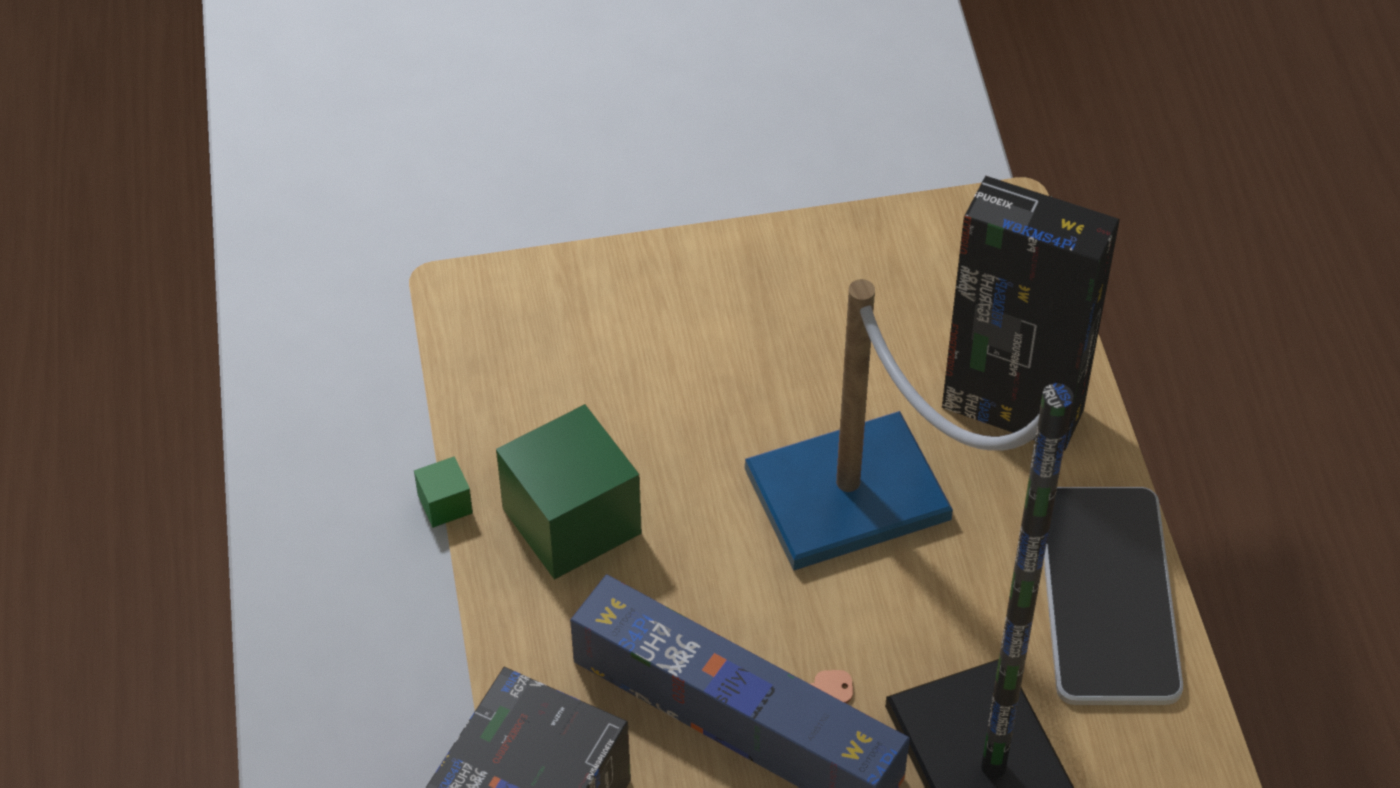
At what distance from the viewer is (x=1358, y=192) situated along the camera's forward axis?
2.808m

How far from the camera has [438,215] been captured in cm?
170.5

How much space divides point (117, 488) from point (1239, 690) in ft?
3.634

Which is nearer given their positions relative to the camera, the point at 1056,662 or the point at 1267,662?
the point at 1056,662

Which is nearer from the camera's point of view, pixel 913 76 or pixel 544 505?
pixel 544 505

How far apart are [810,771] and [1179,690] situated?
0.221 m

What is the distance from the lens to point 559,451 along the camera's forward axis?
1510mm

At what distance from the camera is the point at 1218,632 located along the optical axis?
2467mm

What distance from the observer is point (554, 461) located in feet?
4.941

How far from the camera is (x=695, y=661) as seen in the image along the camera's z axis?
56.69 inches

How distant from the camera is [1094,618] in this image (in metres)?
1.501

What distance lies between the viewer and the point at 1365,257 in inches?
108.33

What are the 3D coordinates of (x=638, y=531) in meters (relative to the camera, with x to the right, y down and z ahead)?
(-0.037, 0.082, 1.545)

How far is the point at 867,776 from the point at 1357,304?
1476 mm

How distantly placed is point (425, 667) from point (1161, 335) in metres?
1.370

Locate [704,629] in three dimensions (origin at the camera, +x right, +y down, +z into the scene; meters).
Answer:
(0.003, 0.132, 1.453)

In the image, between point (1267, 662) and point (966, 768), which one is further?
point (1267, 662)
